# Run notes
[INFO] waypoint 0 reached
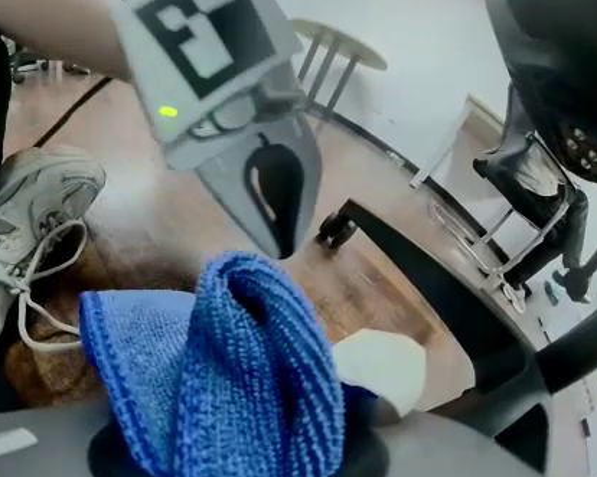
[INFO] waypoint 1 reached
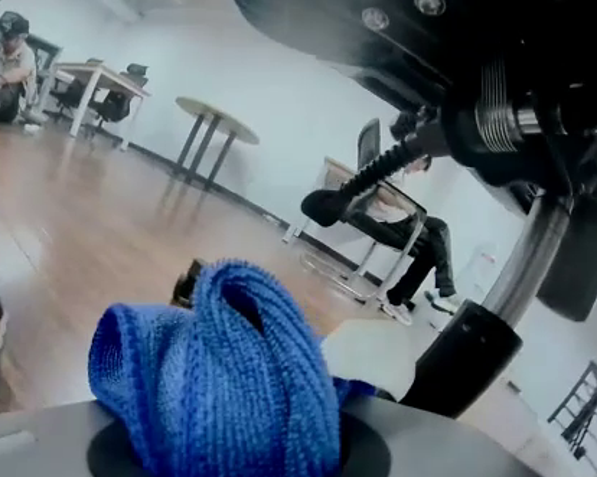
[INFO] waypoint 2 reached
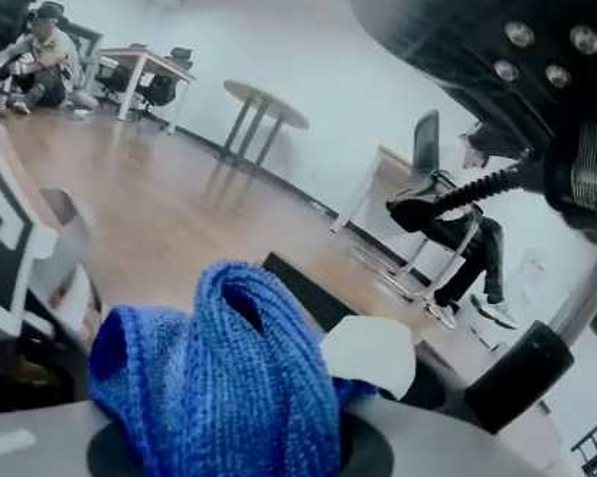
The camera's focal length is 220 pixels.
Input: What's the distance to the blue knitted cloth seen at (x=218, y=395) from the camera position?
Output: 5.1 cm
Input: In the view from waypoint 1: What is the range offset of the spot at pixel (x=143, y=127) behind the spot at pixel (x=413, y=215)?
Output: 104.6 cm
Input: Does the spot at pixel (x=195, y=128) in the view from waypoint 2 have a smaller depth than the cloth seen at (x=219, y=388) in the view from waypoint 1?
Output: nope
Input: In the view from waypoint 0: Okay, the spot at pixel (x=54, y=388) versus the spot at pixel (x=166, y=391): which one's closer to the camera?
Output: the spot at pixel (x=166, y=391)
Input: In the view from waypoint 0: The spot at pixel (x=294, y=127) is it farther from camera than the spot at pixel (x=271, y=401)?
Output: yep
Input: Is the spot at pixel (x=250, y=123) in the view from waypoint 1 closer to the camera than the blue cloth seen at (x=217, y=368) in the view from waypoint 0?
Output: nope
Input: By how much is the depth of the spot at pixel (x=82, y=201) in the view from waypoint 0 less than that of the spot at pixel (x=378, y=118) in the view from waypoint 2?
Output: 224.0 cm
